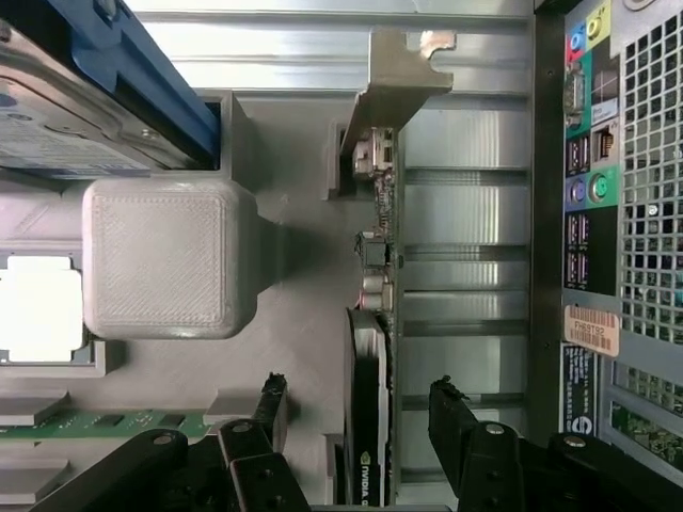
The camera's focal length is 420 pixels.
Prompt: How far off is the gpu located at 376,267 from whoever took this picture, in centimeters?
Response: 14.5 cm

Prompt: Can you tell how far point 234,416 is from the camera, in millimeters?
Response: 191 mm

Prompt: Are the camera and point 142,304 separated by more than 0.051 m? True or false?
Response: true

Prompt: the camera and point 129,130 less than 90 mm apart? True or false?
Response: false

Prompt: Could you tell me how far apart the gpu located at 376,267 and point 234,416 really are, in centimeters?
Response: 10.3 cm

